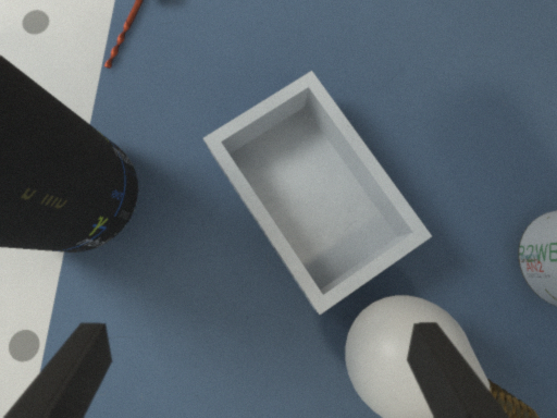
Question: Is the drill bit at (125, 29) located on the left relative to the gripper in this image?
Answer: Yes.

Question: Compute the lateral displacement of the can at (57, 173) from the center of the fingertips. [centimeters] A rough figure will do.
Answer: Left 7 cm.

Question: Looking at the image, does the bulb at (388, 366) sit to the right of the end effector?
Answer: Yes.

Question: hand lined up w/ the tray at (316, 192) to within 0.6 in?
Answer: No.

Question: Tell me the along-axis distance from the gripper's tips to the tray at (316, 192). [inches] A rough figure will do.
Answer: 5 in.

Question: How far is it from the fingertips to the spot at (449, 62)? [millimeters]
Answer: 214 mm.

